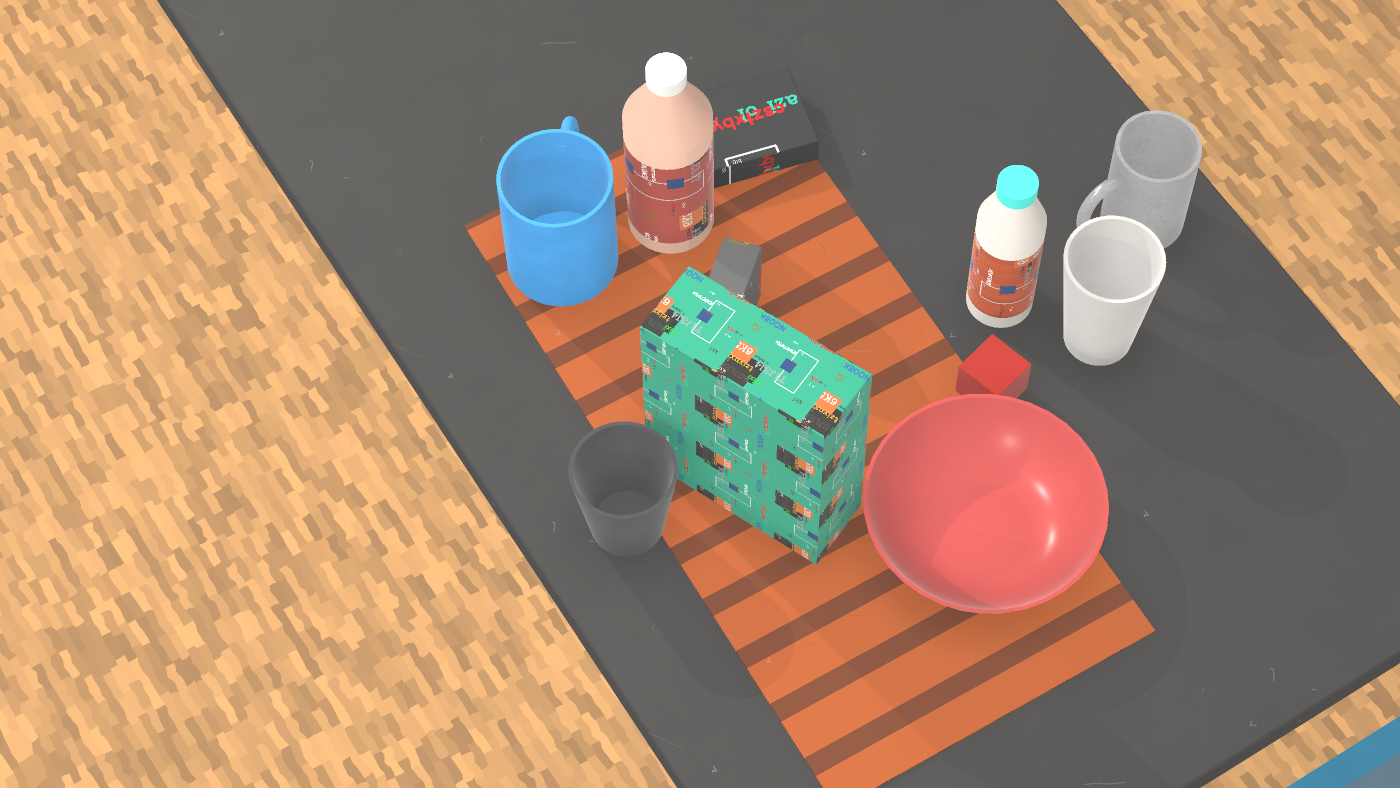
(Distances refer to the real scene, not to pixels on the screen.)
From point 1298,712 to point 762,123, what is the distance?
0.617 m

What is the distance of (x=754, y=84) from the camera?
90.22 inches

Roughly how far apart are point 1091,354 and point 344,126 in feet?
2.040

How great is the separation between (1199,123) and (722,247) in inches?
51.51

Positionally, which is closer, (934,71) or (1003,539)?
(1003,539)

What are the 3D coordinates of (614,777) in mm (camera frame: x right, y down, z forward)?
(-87, 392, 2957)

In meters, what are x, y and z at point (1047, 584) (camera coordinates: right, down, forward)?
(0.251, 0.137, 2.086)

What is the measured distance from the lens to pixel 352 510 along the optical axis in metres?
3.106

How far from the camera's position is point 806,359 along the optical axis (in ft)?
6.469

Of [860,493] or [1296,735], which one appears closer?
[860,493]

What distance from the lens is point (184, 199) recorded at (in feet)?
10.819

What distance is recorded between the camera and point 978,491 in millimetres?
2143

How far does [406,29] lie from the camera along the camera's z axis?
2357 mm

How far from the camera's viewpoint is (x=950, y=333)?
7.267 feet

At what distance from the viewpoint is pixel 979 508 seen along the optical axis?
7.010ft

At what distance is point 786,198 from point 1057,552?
0.369 metres

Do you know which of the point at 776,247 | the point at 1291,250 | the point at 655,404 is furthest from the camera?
the point at 1291,250

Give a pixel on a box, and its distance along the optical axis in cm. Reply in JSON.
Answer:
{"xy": [756, 413], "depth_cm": 198.0}

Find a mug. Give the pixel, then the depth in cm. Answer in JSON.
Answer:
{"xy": [1150, 174], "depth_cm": 226.2}
